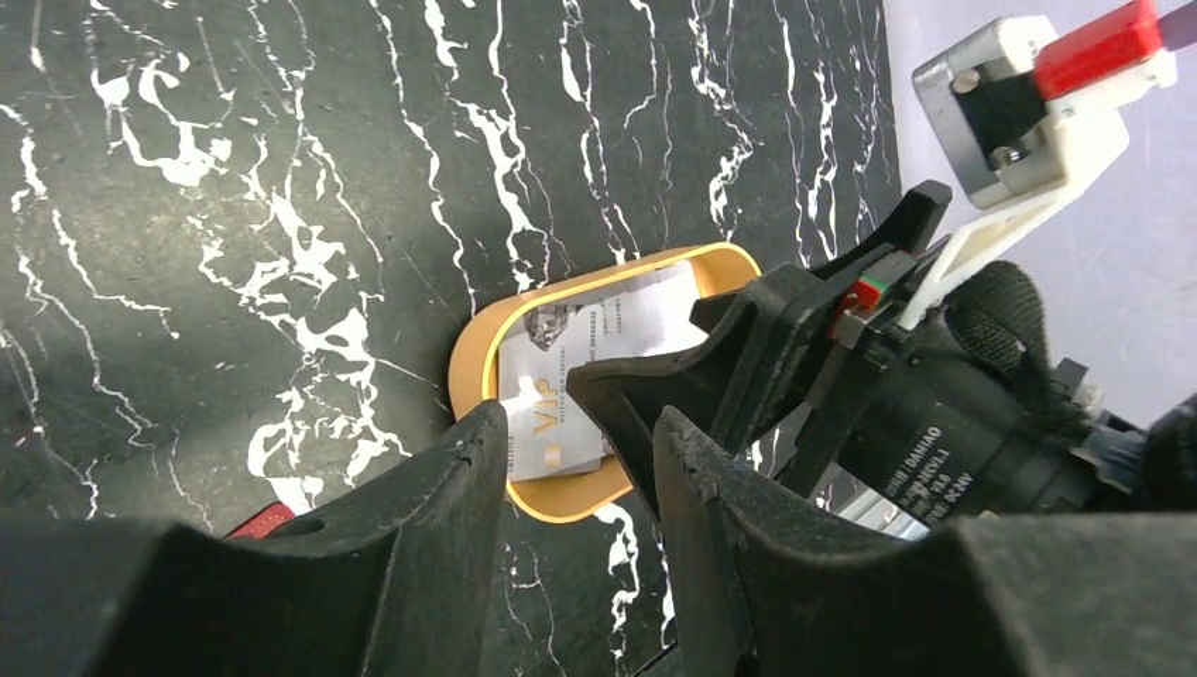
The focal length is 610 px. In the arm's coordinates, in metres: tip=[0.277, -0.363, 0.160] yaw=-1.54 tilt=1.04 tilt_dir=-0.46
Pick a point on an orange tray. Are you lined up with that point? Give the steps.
Orange tray: at (559, 499)
Spot straight below the gripper: (374, 382)
Error right in the picture ≈ 0.075 m
Error up in the picture ≈ -0.055 m
Picture right, in the arm's axes = (cos(yaw), sin(yaw)) = (cos(-1.54), sin(-1.54)) = (0.031, -1.000)
Picture up, in the arm's axes = (-sin(yaw), cos(yaw)) = (1.000, 0.031)
Move = error right × picture right + error up × picture up = 0.075 × (0.031, -1.000) + (-0.055) × (1.000, 0.031) = (-0.053, -0.077) m
New position = tip + move = (0.277, -0.363) + (-0.053, -0.077) = (0.224, -0.440) m
Distance to move = √((-0.053)² + (-0.077)²) = 0.093 m
Lined up (within 0.02 m)? 0.093 ≥ 0.02, so no
